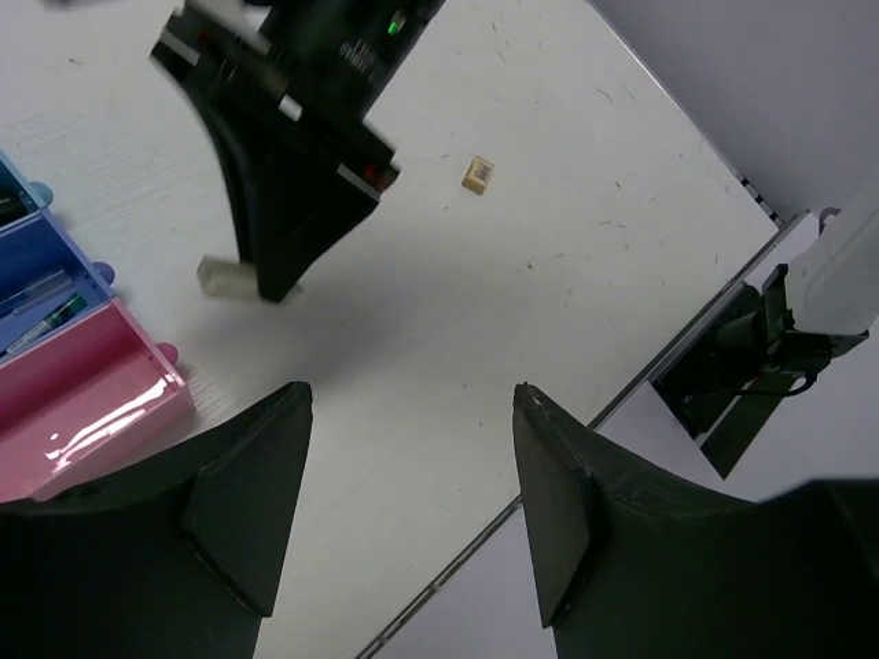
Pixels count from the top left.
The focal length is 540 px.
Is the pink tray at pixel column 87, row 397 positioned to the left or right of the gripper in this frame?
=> Left
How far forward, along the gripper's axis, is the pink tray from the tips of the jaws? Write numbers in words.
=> Twelve centimetres
